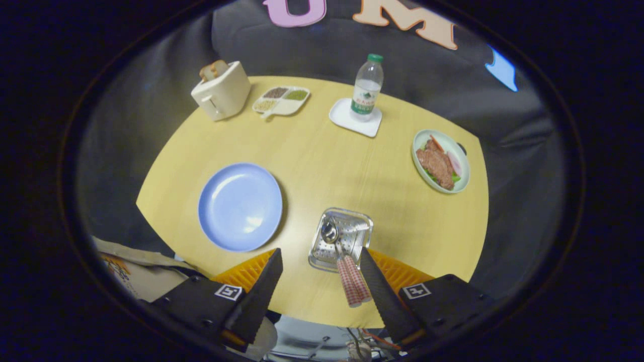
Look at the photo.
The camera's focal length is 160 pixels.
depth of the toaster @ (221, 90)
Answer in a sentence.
The distance from the camera to the toaster @ (221, 90) is 311 millimetres.
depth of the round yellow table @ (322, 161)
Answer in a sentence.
The distance from the camera to the round yellow table @ (322, 161) is 373 millimetres.
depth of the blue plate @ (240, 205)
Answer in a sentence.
The distance from the camera to the blue plate @ (240, 205) is 328 millimetres.
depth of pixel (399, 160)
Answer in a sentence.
The distance from the camera to pixel (399, 160) is 375 millimetres.
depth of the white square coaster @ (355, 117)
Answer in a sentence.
The distance from the camera to the white square coaster @ (355, 117) is 404 millimetres.
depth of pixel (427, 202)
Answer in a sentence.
The distance from the camera to pixel (427, 202) is 335 millimetres.
